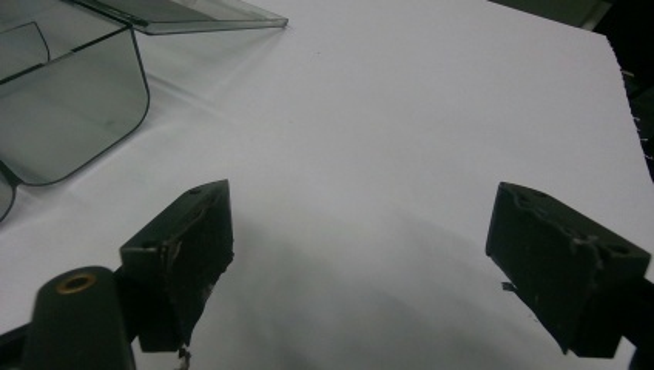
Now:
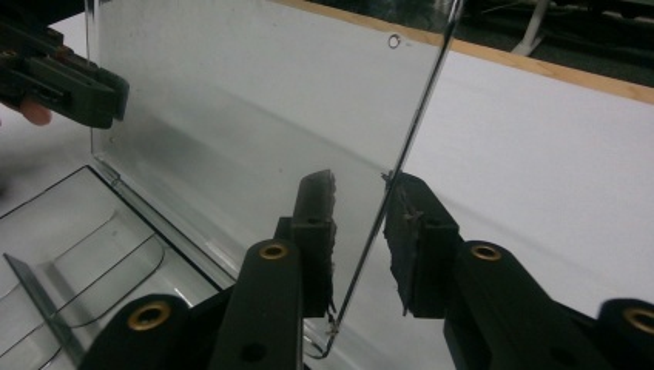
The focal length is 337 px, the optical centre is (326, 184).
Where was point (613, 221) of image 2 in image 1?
[414, 39]
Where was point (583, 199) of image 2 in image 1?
[396, 28]
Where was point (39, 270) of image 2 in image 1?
out of view
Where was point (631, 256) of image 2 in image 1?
[423, 56]
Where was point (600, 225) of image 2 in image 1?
[406, 41]
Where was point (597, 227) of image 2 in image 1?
[404, 41]
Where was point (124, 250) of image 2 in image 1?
out of view
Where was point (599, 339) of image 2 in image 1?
on the gripper
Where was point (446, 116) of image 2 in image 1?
out of view
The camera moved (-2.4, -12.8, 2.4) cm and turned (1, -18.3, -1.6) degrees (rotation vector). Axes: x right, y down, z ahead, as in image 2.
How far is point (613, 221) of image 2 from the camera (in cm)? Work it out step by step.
Same point in image 1: (414, 39)
Lens distortion: small
Corrected for the turn = (414, 39) rotated by (-1, 18.3, 1.6) degrees = (548, 29)
Shift in y = 29 − 221 = -192 px
Pixels from centre = 29 − 184 = -155 px
Depth = (focal length × move down − pixels from centre × move ahead) ÷ shift = (337 × (-12.8) − (-155) × 2.4) ÷ (-192) = (-4313.6 − (-372)) ÷ (-192) = -3941.6 ÷ (-192) = 20.5 cm
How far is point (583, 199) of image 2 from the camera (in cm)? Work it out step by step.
Same point in image 1: (396, 28)
Lens distortion: small
Corrected for the turn = (396, 28) rotated by (-1, 18.3, 1.6) degrees = (525, 19)
Shift in y = 19 − 199 = -180 px
Pixels from centre = 19 − 184 = -165 px
Depth = (focal length × move down − pixels from centre × move ahead) ÷ shift = (337 × (-12.8) − (-165) × 2.4) ÷ (-180) = (-4313.6 − (-396)) ÷ (-180) = -3917.6 ÷ (-180) = 21.8 cm
